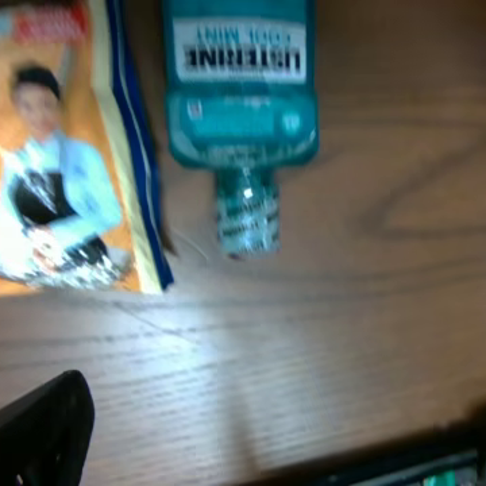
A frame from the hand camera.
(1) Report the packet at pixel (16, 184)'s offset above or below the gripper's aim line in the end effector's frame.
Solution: 2.2 cm up.
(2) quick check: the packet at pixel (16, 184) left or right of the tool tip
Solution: Left.
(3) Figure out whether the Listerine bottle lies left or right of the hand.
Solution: Left.
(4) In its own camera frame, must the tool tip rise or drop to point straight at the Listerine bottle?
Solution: Up.
